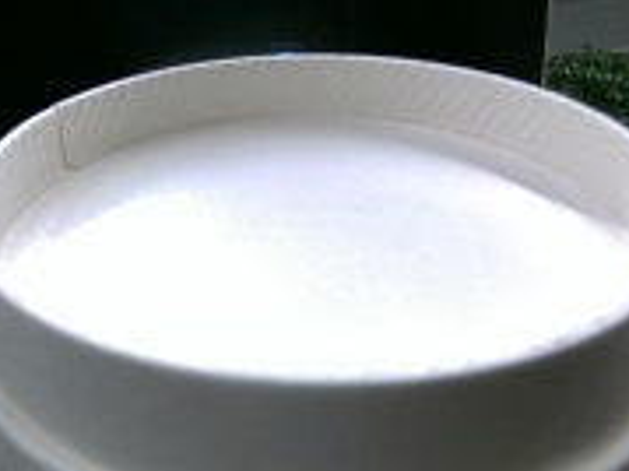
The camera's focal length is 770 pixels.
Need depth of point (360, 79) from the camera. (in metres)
About 0.110m.
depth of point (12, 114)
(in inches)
About 49.6in.
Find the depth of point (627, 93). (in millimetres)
About 4500mm.
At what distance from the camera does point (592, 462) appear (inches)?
About 2.4in.
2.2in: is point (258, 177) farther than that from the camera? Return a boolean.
True
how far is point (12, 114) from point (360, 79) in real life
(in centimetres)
About 127.4cm.
